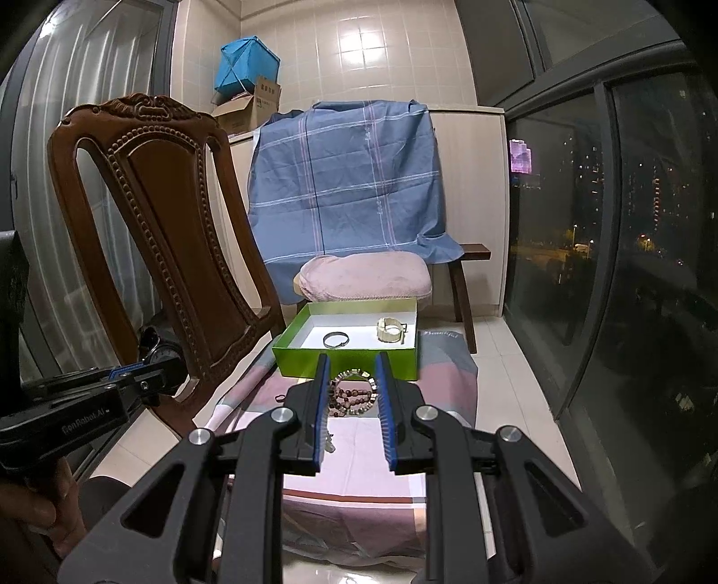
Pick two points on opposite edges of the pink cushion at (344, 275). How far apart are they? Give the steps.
Real size ≈ 39.4 cm
Edges: (296, 276), (429, 275)
Size in pixels = √((429 − 296)² + (276 − 275)²) = 133 px
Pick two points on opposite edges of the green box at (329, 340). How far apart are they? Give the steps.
Real size ≈ 30.0 cm
Edges: (276, 341), (416, 339)
Size in pixels = √((416 − 276)² + (341 − 339)²) = 140 px
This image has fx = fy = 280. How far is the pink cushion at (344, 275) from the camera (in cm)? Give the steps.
Depth = focal length × real size ÷ size in pixels = 280 × 39.4 ÷ 133 = 82.9 cm
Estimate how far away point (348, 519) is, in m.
0.265
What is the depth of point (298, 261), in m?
1.202
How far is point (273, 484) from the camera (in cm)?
5.0
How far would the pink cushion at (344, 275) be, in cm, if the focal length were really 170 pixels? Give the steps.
Depth = focal length × real size ÷ size in pixels = 170 × 39.4 ÷ 133 = 50.4 cm
